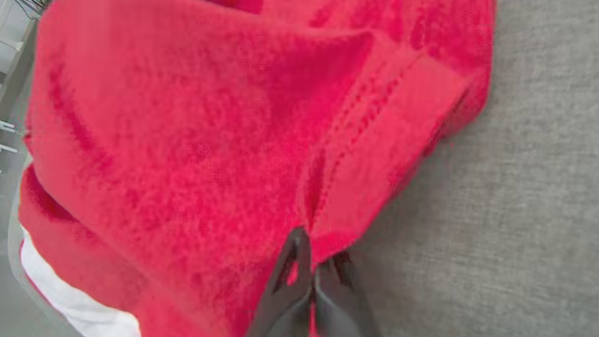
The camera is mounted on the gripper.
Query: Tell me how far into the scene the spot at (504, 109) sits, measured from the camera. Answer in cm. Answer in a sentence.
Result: The depth is 10.7 cm.
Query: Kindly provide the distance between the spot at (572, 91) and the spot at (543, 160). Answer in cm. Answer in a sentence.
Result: That's roughly 2.0 cm.
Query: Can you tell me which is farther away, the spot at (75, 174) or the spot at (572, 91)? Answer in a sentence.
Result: The spot at (75, 174) is more distant.
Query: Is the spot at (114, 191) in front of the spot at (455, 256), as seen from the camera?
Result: no
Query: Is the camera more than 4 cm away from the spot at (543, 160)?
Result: yes
